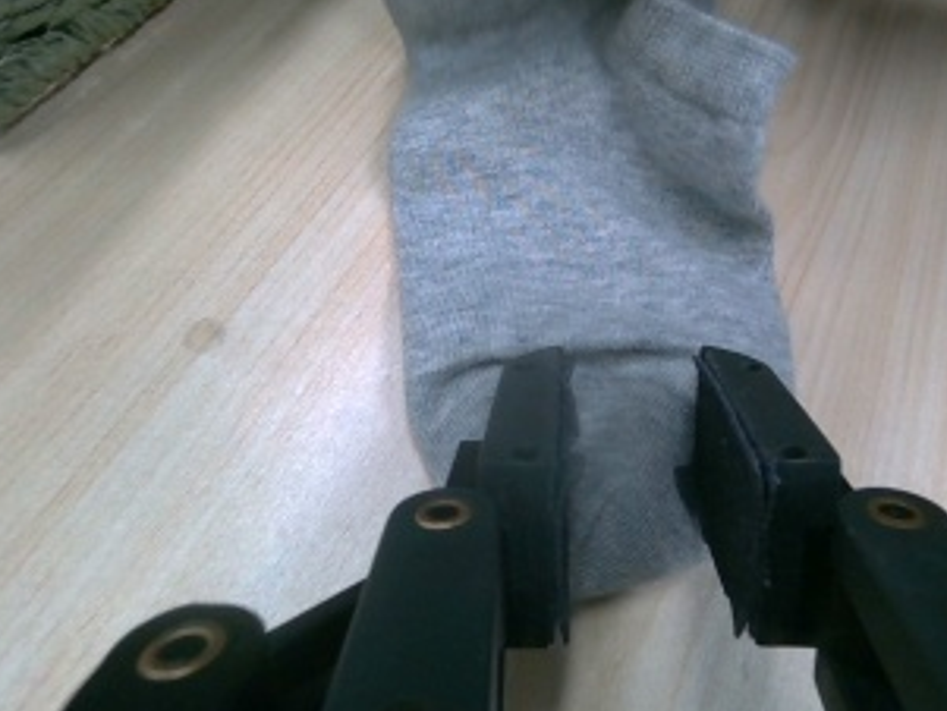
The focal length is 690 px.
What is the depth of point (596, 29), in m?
0.144
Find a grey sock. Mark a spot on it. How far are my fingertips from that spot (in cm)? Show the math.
Where the fingertips would meet: at (625, 407), depth ≈ 11.4 cm
Grey sock: at (583, 221), depth ≈ 12.0 cm
Forward = object depth - fingertip depth = 12.0 - 11.4 = 0.6 cm
Right of the fingertips ≈ -0.7 cm
Down from the fingertips ≈ -3.2 cm
Distance = sqrt(forward^2 + right^2 + down^2) = sqrt(0.6^2 + (-0.7)^2 + (-3.2)^2) = 3.3 cm
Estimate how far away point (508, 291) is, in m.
0.105
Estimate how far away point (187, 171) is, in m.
0.124
